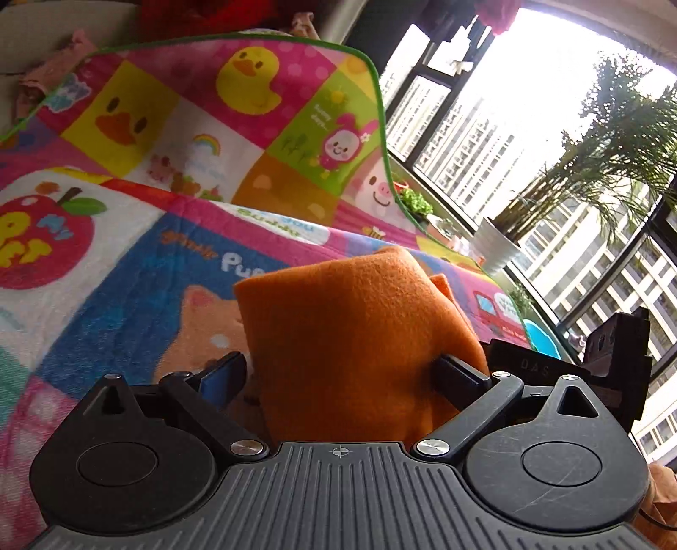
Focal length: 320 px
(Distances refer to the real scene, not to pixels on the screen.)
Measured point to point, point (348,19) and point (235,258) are 33.9 in apart.
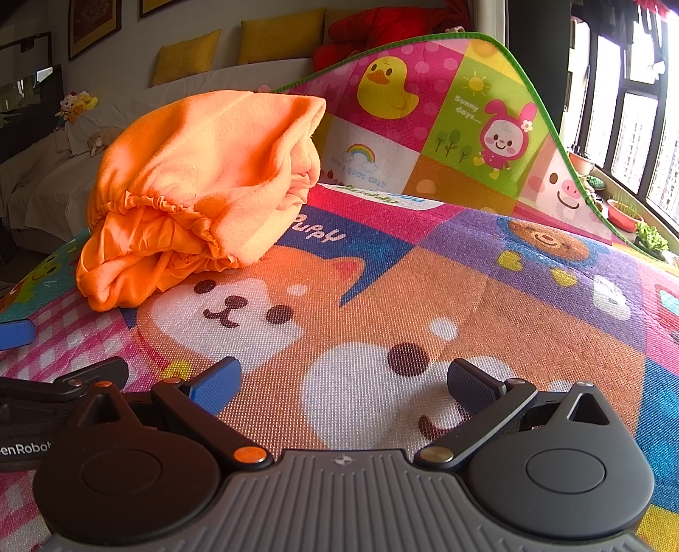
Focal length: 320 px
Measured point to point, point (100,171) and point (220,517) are 9.5 in apart.
